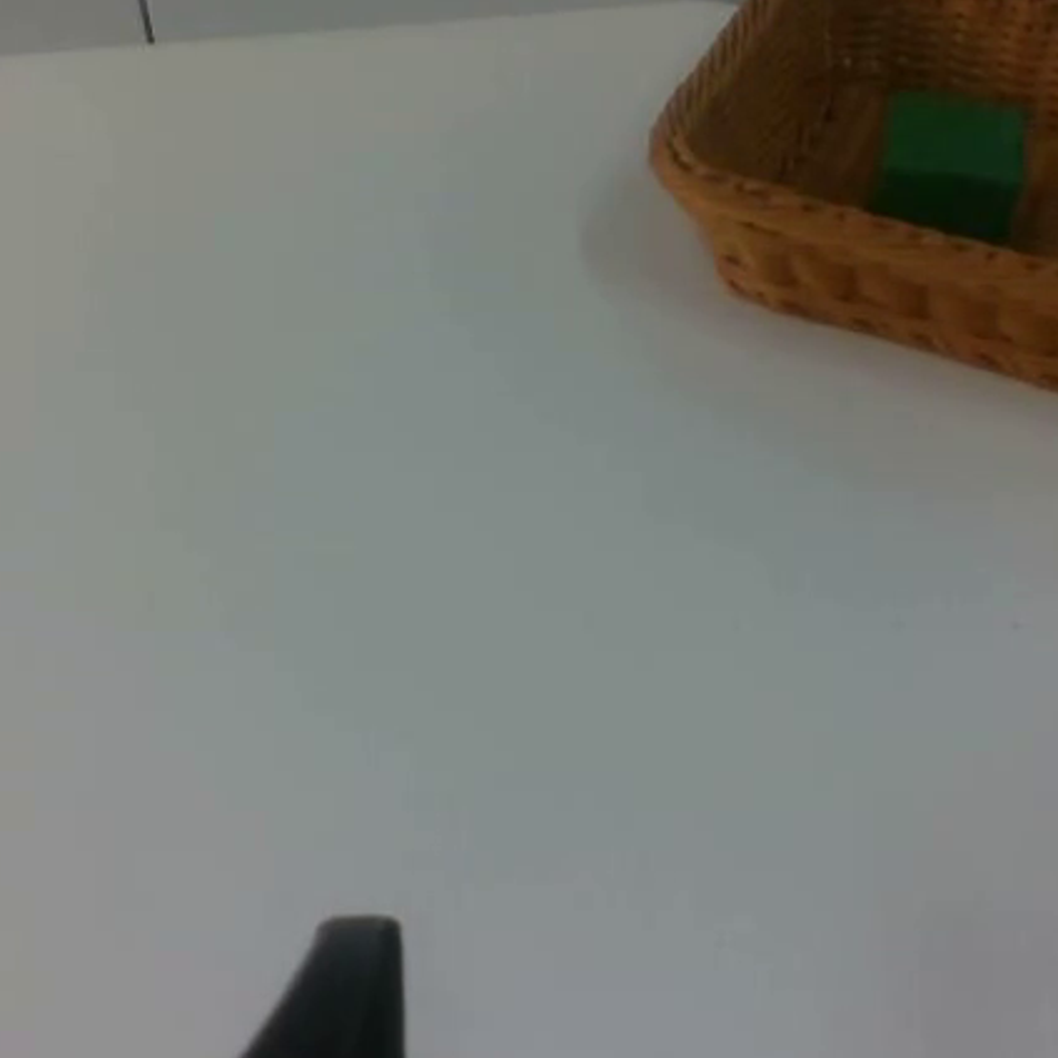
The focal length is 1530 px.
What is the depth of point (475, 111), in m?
0.691
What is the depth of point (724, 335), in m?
0.588
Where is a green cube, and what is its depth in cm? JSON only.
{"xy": [951, 148], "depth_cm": 55.2}
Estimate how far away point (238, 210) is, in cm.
65.1
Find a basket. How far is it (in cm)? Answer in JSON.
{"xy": [764, 145], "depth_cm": 62.1}
